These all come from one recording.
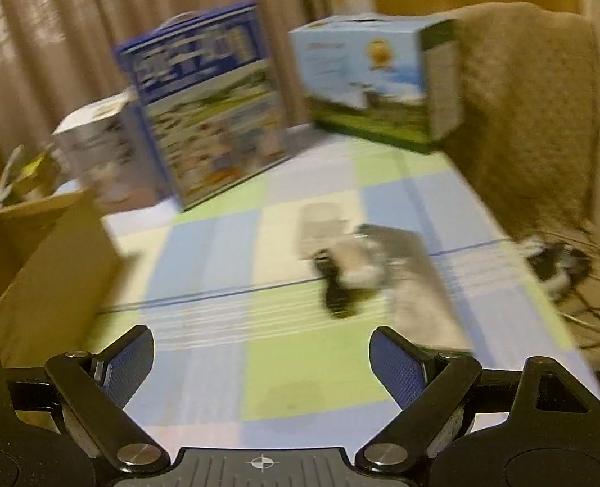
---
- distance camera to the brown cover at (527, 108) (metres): 0.762
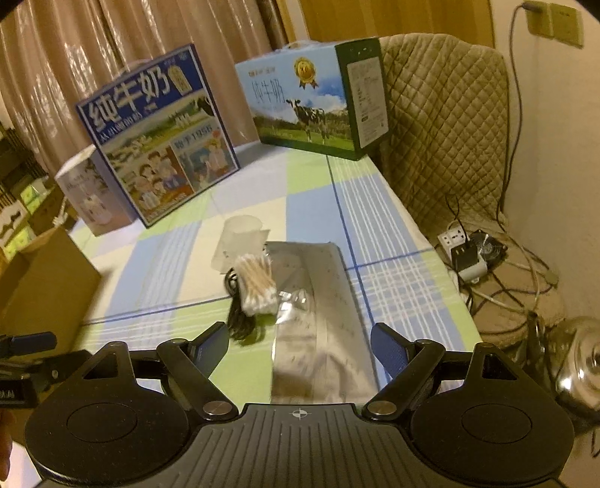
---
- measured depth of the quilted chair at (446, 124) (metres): 0.557
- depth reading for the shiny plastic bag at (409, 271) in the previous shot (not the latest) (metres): 0.381
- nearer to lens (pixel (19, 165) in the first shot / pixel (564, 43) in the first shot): pixel (564, 43) in the first shot
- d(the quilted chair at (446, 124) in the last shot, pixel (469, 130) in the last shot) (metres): 0.073
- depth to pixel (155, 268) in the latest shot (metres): 0.390
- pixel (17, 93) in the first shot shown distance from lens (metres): 1.492
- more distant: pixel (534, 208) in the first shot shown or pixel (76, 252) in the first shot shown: pixel (534, 208) in the first shot shown
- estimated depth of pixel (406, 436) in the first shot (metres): 0.064
